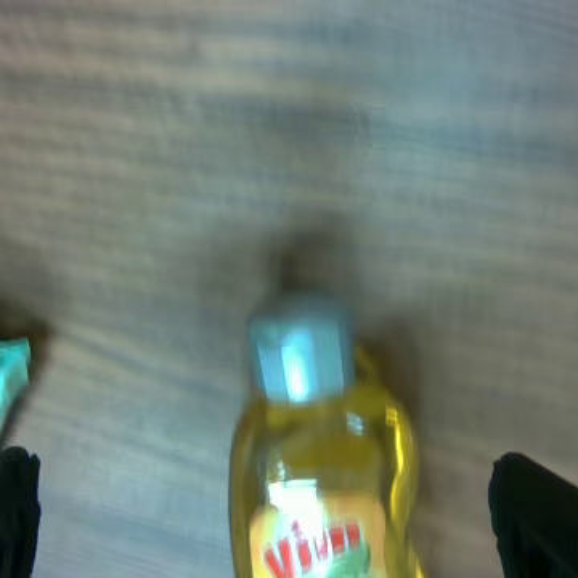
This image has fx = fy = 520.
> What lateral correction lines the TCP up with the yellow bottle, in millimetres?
right: 13 millimetres
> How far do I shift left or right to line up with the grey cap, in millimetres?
right: 7 millimetres
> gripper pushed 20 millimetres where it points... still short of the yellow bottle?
yes
